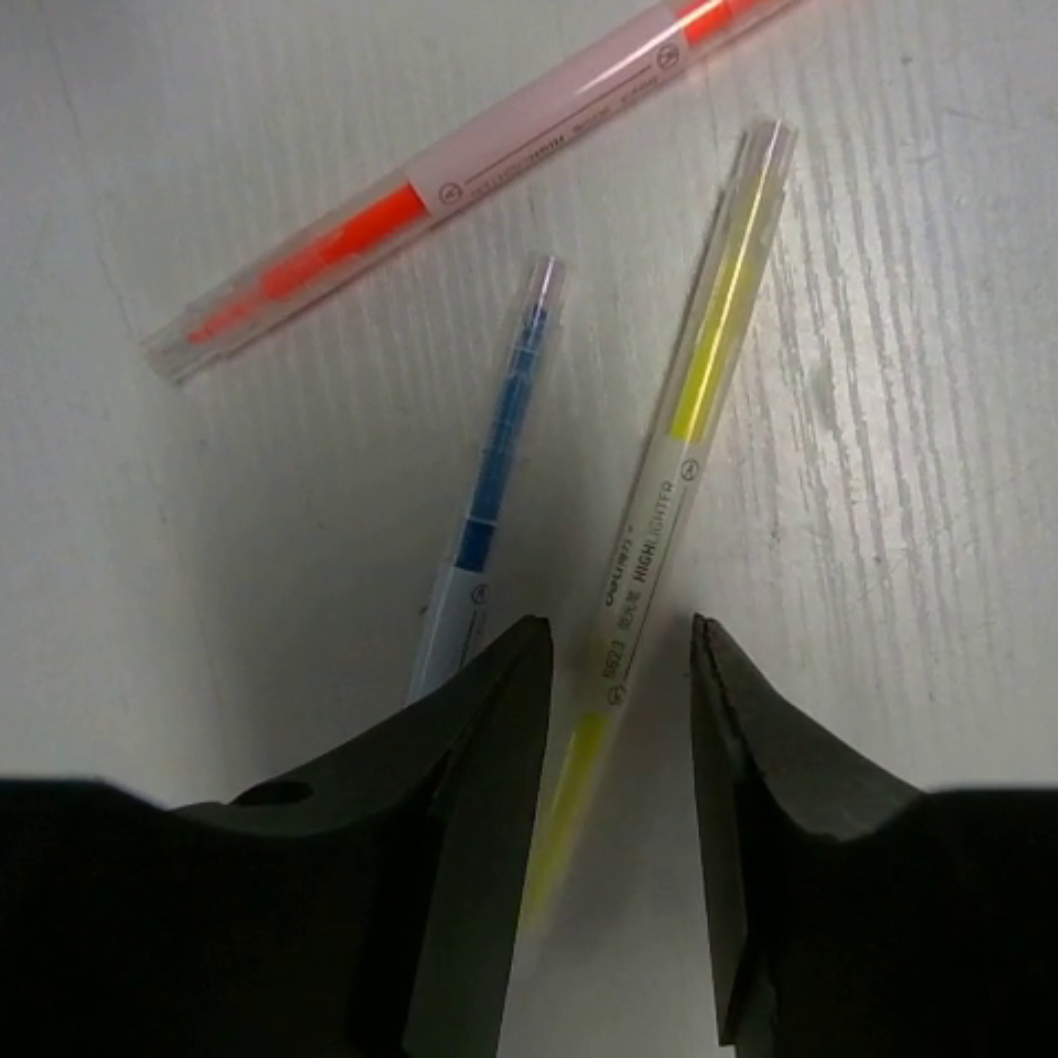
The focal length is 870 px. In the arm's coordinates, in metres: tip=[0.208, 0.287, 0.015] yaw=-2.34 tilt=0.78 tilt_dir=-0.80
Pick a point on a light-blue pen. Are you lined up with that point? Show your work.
Light-blue pen: pixel (497, 472)
Spot straight below the gripper: (619, 636)
Error right in the image ≈ -0.021 m
Error up in the image ≈ 0.029 m
Image right, in the arm's axes = (cos(yaw), sin(yaw)) = (cos(-2.34), sin(-2.34)) = (-0.696, -0.718)
Image up, in the arm's axes = (-sin(yaw), cos(yaw)) = (0.718, -0.696)
Move = error right × image right + error up × image up = -0.021 × (-0.696, -0.718) + 0.029 × (0.718, -0.696) = (0.035, -0.005) m
Target = tip + move = (0.208, 0.287) + (0.035, -0.005) = (0.243, 0.282) m
Distance to move = √(0.035² + (-0.005)²) = 0.035 m
Lined up (within 0.02 m)? 0.035 ≥ 0.02, so no
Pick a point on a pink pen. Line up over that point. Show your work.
Pink pen: pixel (446, 197)
Spot straight below the gripper: (619, 636)
Error right in the image ≈ -0.029 m
Error up in the image ≈ 0.073 m
Image right, in the arm's axes = (cos(yaw), sin(yaw)) = (cos(-2.34), sin(-2.34)) = (-0.696, -0.718)
Image up, in the arm's axes = (-sin(yaw), cos(yaw)) = (0.718, -0.696)
Move = error right × image right + error up × image up = -0.029 × (-0.696, -0.718) + 0.073 × (0.718, -0.696) = (0.073, -0.030) m
Target = tip + move = (0.208, 0.287) + (0.073, -0.030) = (0.281, 0.257) m
Distance to move = √(0.073² + (-0.030)²) = 0.079 m
Lined up to begin with (within 0.02 m)? 0.079 ≥ 0.02, so no
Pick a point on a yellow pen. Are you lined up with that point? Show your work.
Yellow pen: pixel (693, 386)
Spot straight below the gripper: (619, 636)
Error right in the image ≈ 0.011 m
Error up in the image ≈ 0.043 m
Image right, in the arm's axes = (cos(yaw), sin(yaw)) = (cos(-2.34), sin(-2.34)) = (-0.696, -0.718)
Image up, in the arm's axes = (-sin(yaw), cos(yaw)) = (0.718, -0.696)
Move = error right × image right + error up × image up = 0.011 × (-0.696, -0.718) + 0.043 × (0.718, -0.696) = (0.023, -0.038) m
Target = tip + move = (0.208, 0.287) + (0.023, -0.038) = (0.231, 0.249) m
Distance to move = √(0.023² + (-0.038)²) = 0.044 m
Lined up (within 0.02 m)? 0.044 ≥ 0.02, so no
